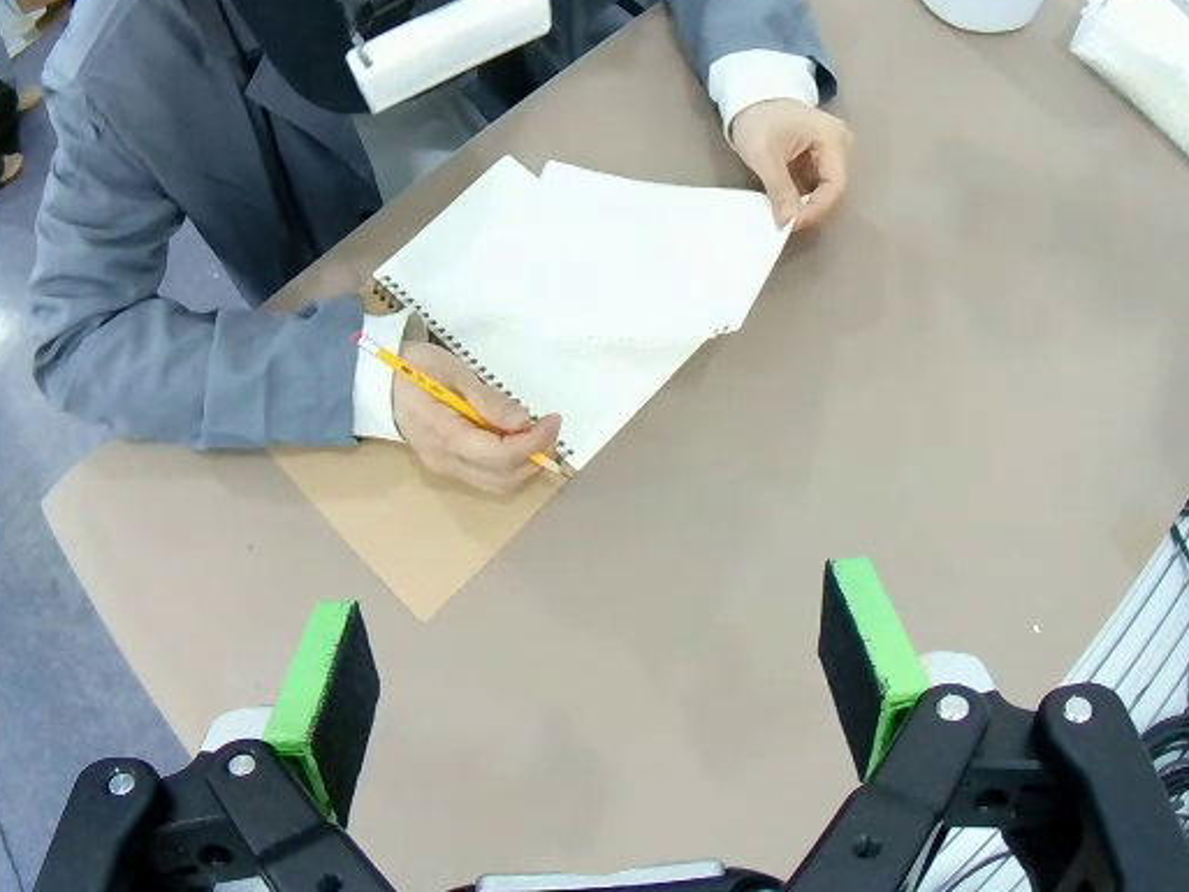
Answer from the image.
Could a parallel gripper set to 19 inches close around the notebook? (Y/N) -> Y.
